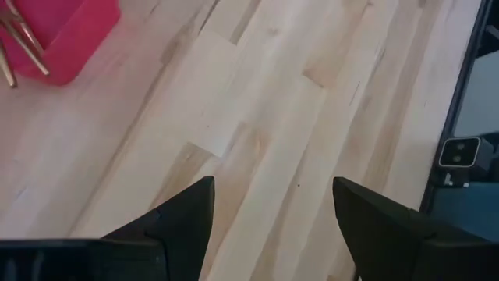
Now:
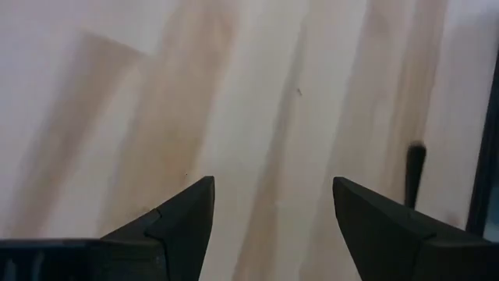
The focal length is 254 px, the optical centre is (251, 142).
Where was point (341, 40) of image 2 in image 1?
[330, 153]
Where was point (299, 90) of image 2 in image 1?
[300, 181]
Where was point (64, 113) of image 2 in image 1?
[170, 182]
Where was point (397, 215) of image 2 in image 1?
on the gripper
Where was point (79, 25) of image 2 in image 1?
[185, 135]
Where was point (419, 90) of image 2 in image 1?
[377, 189]
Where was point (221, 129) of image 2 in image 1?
[251, 200]
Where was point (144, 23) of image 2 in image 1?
[219, 136]
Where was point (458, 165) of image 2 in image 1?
hidden
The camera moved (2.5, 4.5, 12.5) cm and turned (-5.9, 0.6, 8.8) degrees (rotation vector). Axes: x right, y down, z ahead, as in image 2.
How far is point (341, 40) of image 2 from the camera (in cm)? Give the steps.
Same point in image 1: (330, 153)
Lens distortion: small
Without the rotation = (330, 153) rotated by (5.9, -0.6, -8.8) degrees = (326, 115)
Shift in y = 115 - 40 = 75 px
Pixels from centre = 115 - 142 = -27 px
Depth = (focal length * move down - pixels from centre * move ahead) / shift = (254 * 4.5 - (-27) * 12.5) / 75 = (1143 - (-337.5)) / 75 = 1480.5 / 75 = 19.7 cm
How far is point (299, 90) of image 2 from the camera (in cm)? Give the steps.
Same point in image 1: (300, 181)
Lens distortion: small
Without the rotation = (300, 181) rotated by (5.9, -0.6, -8.8) degrees = (300, 147)
Shift in y = 147 - 90 = 57 px
Pixels from centre = 147 - 142 = 5 px
Depth = (focal length * move down - pixels from centre * move ahead) / shift = (254 * 4.5 - 5 * 12.5) / 57 = (1143 - 62.5) / 57 = 1080.5 / 57 = 19.0 cm
